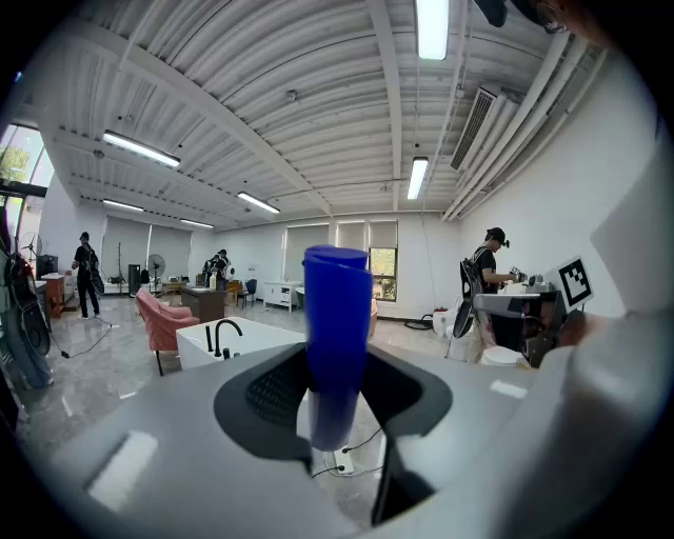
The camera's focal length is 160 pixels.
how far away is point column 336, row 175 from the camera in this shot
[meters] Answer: 2.708 meters
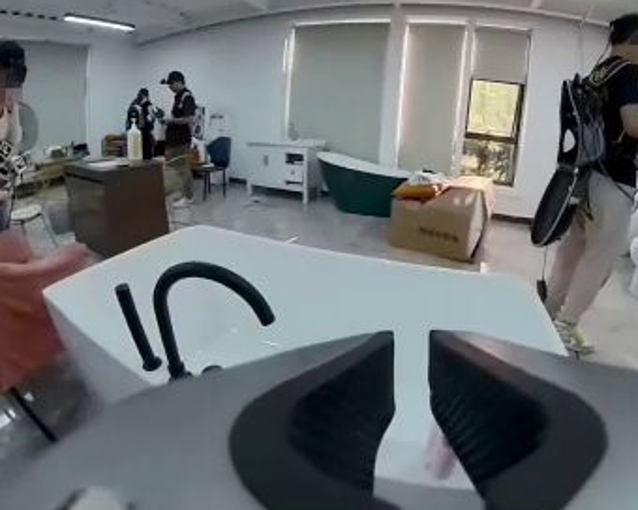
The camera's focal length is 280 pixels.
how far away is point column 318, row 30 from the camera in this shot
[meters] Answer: 3.438 meters
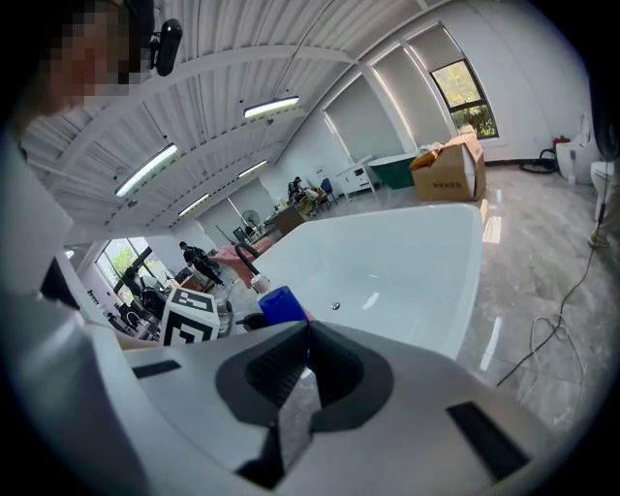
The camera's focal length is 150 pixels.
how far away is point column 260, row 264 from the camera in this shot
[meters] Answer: 1.379 meters
